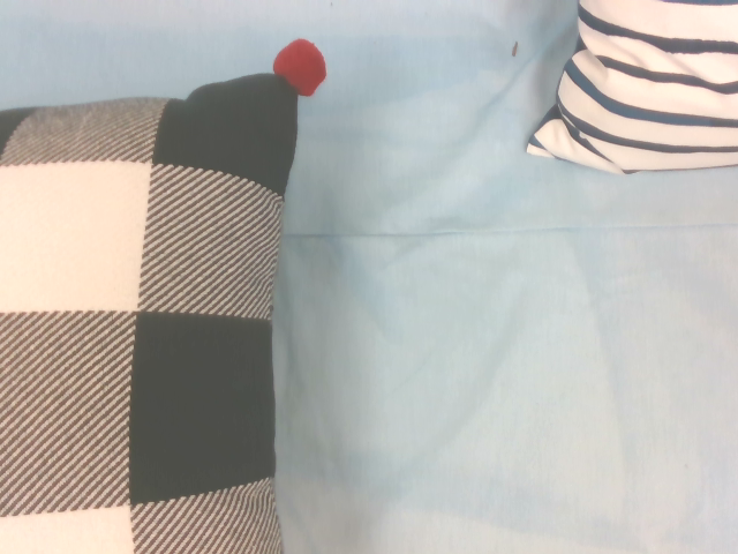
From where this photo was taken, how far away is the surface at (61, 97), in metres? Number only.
0.395

